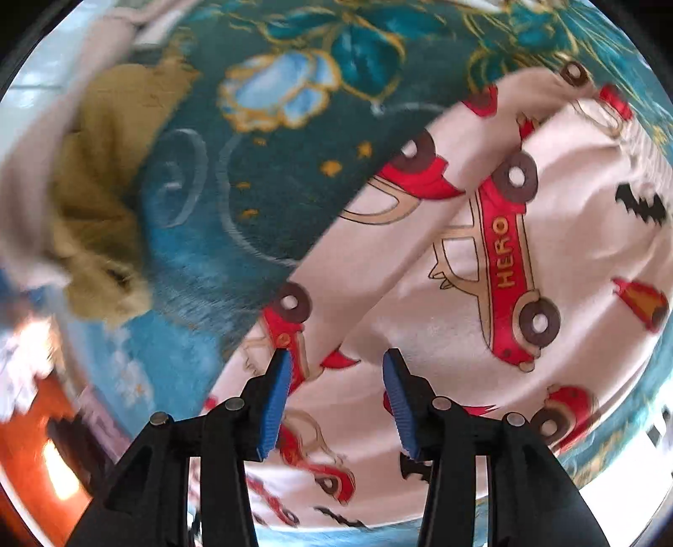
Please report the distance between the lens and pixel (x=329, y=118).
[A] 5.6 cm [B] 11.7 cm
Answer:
[B]
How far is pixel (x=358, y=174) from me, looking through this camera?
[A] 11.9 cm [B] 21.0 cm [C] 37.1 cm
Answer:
[A]
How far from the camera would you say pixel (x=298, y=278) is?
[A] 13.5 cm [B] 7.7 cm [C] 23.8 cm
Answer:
[A]
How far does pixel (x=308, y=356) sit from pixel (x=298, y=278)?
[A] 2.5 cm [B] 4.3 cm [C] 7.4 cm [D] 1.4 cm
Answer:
[B]
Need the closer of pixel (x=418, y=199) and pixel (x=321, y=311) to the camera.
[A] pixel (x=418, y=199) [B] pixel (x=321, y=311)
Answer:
[A]
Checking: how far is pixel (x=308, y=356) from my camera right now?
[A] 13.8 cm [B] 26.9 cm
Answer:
[A]
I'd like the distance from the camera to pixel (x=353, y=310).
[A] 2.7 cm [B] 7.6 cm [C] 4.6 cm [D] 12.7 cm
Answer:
[D]
